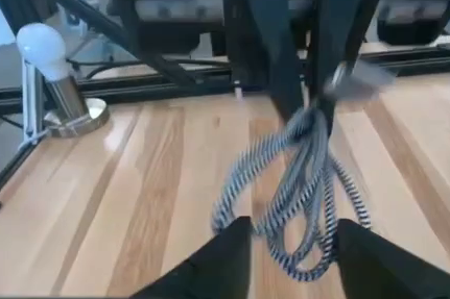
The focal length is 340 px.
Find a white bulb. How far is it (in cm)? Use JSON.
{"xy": [40, 42], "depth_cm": 46.9}
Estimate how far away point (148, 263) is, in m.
0.33
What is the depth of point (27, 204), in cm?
41.4
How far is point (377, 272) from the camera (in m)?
0.07
